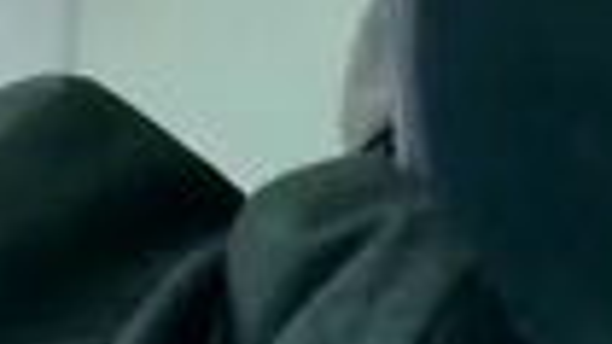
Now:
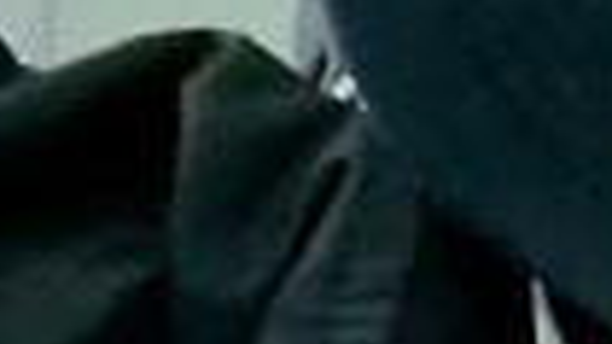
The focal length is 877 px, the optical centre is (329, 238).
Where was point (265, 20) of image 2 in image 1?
[286, 60]
